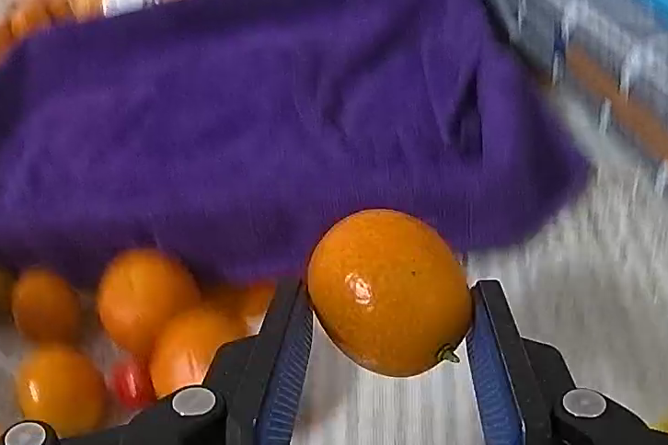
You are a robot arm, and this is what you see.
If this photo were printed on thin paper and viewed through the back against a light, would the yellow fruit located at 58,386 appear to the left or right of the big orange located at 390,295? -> right
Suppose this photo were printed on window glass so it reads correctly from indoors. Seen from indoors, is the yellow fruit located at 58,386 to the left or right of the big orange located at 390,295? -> left
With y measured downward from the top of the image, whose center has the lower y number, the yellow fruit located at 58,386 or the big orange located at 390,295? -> the big orange
